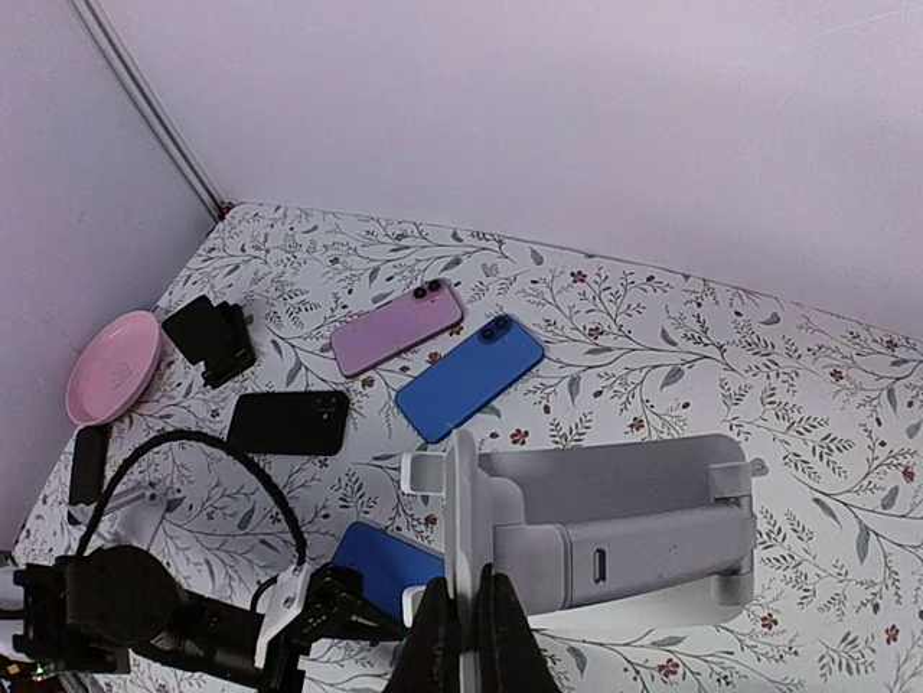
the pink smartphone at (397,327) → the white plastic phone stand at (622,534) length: 43.7 centimetres
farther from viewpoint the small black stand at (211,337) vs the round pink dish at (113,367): the round pink dish
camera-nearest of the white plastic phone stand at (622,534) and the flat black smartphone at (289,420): the white plastic phone stand
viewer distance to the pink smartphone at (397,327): 53.3 centimetres
